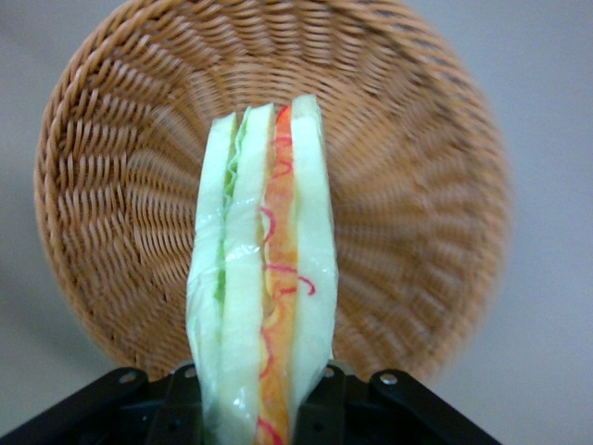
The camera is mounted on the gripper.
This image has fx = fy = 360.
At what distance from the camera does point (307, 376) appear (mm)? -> about 103 mm
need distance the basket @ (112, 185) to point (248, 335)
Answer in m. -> about 0.209 m
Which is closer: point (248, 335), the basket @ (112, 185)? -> point (248, 335)
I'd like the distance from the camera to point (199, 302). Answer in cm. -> about 11.3 cm
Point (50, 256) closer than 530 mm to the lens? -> yes
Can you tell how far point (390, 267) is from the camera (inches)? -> about 10.3 in
